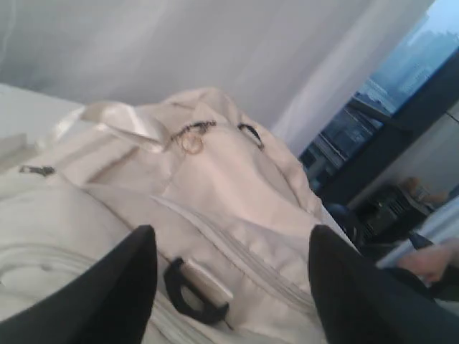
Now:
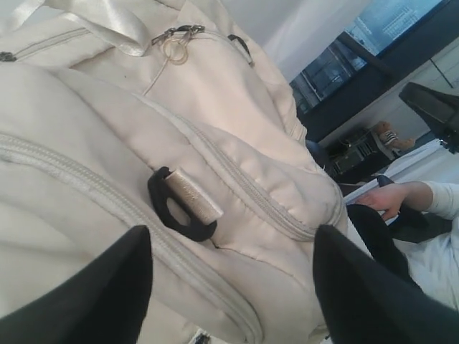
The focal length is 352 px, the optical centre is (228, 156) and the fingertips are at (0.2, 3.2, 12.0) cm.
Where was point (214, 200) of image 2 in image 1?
[225, 283]
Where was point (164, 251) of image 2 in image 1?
[178, 337]
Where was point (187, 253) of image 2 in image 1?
[199, 336]
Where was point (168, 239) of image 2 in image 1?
[183, 325]
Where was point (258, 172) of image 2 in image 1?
[266, 252]
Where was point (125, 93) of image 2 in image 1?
[145, 197]
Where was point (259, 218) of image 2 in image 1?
[271, 296]
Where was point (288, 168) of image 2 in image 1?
[300, 243]
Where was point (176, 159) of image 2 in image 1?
[188, 249]
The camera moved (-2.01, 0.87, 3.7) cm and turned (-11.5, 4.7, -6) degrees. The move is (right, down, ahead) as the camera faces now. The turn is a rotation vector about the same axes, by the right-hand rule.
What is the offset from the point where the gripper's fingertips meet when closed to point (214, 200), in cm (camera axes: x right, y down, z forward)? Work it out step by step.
Match in image 1: (225, 283)
Lens distortion: small
Without the rotation = (225, 283) rotated by (11.5, -4.7, 6) degrees = (188, 206)
Parallax in x = 188 - 214 = -26 px
Pixels from centre = 188 - 228 = -40 px
Depth = (focal length * move right - pixels from centre * move ahead) / parallax = (352 * (-2.01) - (-40) * 3.7) / (-26) = (-707.52 - (-148)) / (-26) = -559.52 / (-26) = 21.5 cm
Right of the camera = (x - centre x) * depth / focal length = (214 - 228) * 21.5 / 352 = -0.9 cm
Down from the camera = (y - centre y) * depth / focal length = (200 - 156) * 21.5 / 352 = 2.7 cm
From the fingertips = (right, down, depth) - fingertips = (-0.9, 2.7, 21.5) - (0.2, 3.2, 12.0) = (-1.1, -0.5, 9.5) cm
Would the fingertips close on that exact spot? no
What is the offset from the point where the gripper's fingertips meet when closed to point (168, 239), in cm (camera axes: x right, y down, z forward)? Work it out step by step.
Match in image 1: (183, 325)
Lens distortion: small
Without the rotation = (183, 325) rotated by (11.5, -4.7, 6) degrees = (144, 240)
Parallax in x = 144 - 168 = -24 px
Pixels from centre = 144 - 228 = -84 px
Depth = (focal length * move right - pixels from centre * move ahead) / parallax = (352 * (-2.01) - (-84) * 3.7) / (-24) = (-707.52 - (-310.8)) / (-24) = -396.72 / (-24) = 16.5 cm
Right of the camera = (x - centre x) * depth / focal length = (168 - 228) * 16.5 / 352 = -2.8 cm
Down from the camera = (y - centre y) * depth / focal length = (239 - 156) * 16.5 / 352 = 3.9 cm
From the fingertips = (right, down, depth) - fingertips = (-2.8, 3.9, 16.5) - (0.2, 3.2, 12.0) = (-3.0, 0.7, 4.5) cm
Would the fingertips close on that exact spot? no
